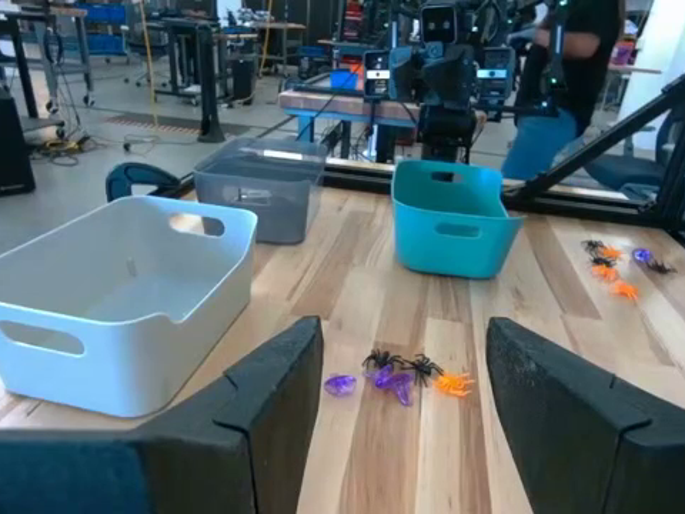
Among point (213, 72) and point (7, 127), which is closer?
point (7, 127)

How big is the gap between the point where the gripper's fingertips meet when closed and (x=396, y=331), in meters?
0.310

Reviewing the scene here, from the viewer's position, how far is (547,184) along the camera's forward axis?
0.705m

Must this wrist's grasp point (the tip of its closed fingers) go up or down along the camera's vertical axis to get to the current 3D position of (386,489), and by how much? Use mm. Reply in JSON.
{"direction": "down", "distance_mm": 117}

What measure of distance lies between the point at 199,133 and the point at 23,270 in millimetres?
4597

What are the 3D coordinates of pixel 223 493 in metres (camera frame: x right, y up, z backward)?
(-0.013, -0.025, -0.050)

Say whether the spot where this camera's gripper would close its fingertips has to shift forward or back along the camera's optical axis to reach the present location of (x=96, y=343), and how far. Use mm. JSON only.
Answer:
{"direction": "forward", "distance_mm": 167}

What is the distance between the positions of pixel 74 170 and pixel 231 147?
343.4 centimetres

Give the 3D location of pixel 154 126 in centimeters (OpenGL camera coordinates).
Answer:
(-187.0, 130.5, -471.9)

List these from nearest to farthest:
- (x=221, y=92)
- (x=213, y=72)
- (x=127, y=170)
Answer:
(x=127, y=170), (x=213, y=72), (x=221, y=92)

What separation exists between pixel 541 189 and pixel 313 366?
71.2cm

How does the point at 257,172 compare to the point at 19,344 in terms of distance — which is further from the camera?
the point at 257,172

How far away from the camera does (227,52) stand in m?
4.794

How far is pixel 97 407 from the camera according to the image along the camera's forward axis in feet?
1.019

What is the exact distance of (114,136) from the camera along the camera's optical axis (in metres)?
4.288

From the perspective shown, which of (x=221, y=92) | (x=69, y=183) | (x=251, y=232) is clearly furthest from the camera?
(x=221, y=92)

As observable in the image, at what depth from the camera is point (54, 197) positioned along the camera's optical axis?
3006 mm

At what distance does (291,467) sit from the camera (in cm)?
7.9

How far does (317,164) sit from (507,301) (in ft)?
1.091

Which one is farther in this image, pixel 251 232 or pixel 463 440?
pixel 251 232

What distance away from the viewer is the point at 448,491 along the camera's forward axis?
270 millimetres

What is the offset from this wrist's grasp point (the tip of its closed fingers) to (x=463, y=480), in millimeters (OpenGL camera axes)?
(58, -117, -168)

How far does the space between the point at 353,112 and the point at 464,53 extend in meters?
1.289

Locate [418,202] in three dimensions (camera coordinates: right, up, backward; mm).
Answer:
(111, 79, -663)

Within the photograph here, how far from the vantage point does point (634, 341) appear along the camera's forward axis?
418 millimetres

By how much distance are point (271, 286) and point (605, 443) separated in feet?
1.403

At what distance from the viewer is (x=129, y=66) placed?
224.34 inches
